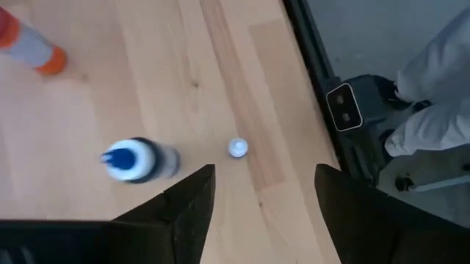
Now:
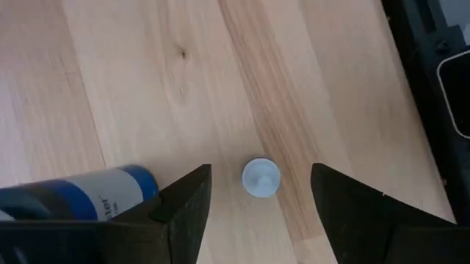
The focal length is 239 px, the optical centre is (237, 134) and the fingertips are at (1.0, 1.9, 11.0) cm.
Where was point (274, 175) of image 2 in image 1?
[244, 146]
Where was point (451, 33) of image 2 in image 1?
[335, 79]
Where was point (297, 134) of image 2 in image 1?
[258, 129]
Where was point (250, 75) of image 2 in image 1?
[233, 98]
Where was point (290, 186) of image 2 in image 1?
[254, 156]
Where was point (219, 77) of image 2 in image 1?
[216, 99]
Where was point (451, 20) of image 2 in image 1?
[337, 73]
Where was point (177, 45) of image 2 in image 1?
[192, 80]
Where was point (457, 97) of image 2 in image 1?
[335, 110]
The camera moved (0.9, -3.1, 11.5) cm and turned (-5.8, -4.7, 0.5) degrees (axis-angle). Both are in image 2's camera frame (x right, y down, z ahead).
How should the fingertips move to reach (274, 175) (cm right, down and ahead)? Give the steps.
Match in image 1: (244, 146)
Lens distortion: small
Corrected for the turn = (244, 146) rotated by (5.8, 4.7, -0.5) degrees = (264, 122)
Parallax in y = 122 - 175 = -53 px
Pixels from centre = 122 - 134 = -12 px
Depth = (focal length × move down - pixels from centre × move ahead) / parallax = (239 × (-3.1) - (-12) × 11.5) / (-53) = (-740.9 - (-138)) / (-53) = -602.9 / (-53) = 11.4 cm
Right of the camera = (x - centre x) × depth / focal length = (274 - 237) × 11.4 / 239 = 1.8 cm
Down from the camera = (y - centre y) × depth / focal length = (175 - 134) × 11.4 / 239 = 2.0 cm
Offset = (right, down, depth) - fingertips = (1.8, 2.0, 11.4) - (1.0, 1.9, 11.0) = (0.8, 0.1, 0.4) cm
Between the fingers? yes
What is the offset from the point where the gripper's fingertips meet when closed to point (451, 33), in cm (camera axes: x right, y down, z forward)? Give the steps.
Match in image 1: (335, 79)
Lens distortion: small
Corrected for the turn = (335, 79) rotated by (5.8, 4.7, -0.5) degrees = (362, 49)
Parallax in x = 362 - 451 = -89 px
Pixels from centre = 362 - 237 = 125 px
Depth = (focal length × move right - pixels from centre × move ahead) / parallax = (239 × 0.9 - 125 × 11.5) / (-89) = (215.1 - 1437.5) / (-89) = -1222.4 / (-89) = 13.7 cm
Right of the camera ≈ 12.5 cm
Down from the camera ≈ -5.9 cm
Offset = (right, down, depth) - fingertips = (12.5, -5.9, 13.7) - (1.0, 1.9, 11.0) = (11.5, -7.8, 2.7) cm
Between the fingers? no
